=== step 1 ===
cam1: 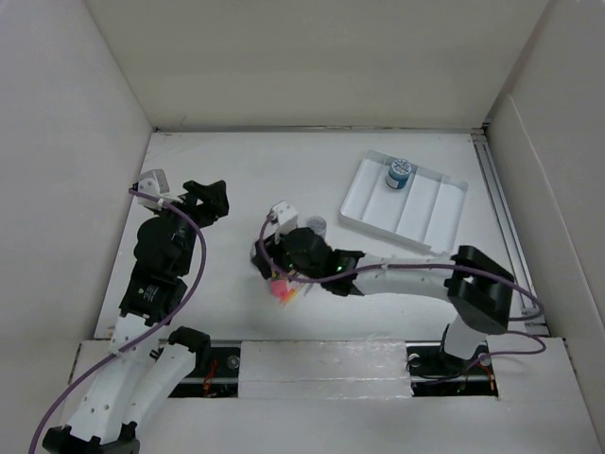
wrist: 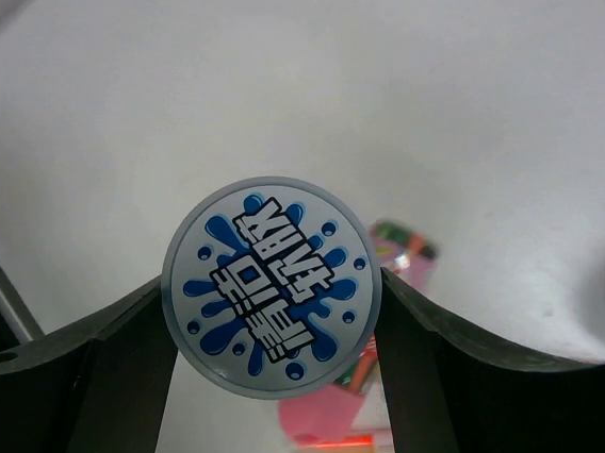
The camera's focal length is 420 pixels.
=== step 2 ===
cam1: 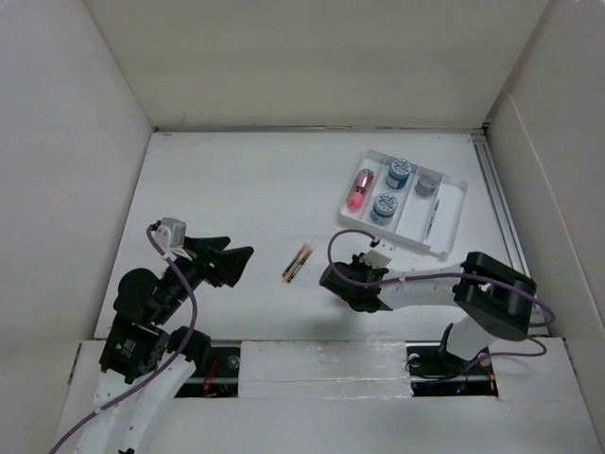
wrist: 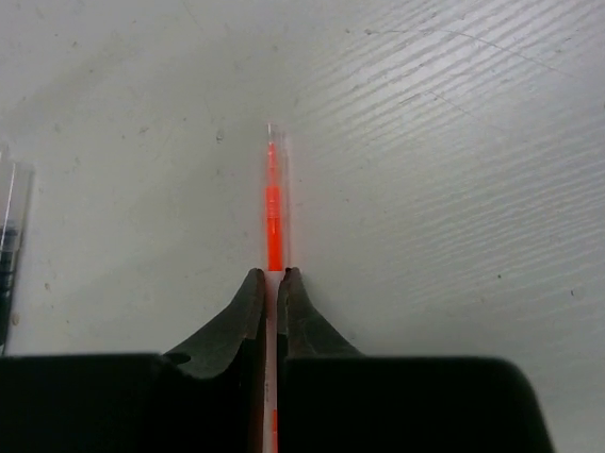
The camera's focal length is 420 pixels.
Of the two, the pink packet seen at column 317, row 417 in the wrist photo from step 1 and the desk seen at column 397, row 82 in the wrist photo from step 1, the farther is the desk.
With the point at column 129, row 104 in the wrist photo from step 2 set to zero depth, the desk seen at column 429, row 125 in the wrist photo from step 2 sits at -1.2 in.
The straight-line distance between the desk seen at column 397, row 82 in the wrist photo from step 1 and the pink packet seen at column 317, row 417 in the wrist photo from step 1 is 8.8 in.
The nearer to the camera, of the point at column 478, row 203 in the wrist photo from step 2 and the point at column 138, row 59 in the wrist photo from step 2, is the point at column 478, row 203 in the wrist photo from step 2.
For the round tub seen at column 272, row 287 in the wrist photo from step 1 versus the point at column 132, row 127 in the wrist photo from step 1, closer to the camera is the round tub seen at column 272, row 287 in the wrist photo from step 1.
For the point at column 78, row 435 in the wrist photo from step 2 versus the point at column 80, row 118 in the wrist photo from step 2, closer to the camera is the point at column 78, row 435 in the wrist photo from step 2.
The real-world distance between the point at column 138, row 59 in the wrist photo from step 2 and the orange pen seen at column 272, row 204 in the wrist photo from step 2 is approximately 3.2 in.
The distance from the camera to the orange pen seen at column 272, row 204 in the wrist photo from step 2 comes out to 6.0 in.
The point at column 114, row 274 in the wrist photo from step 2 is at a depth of 6.7 in.
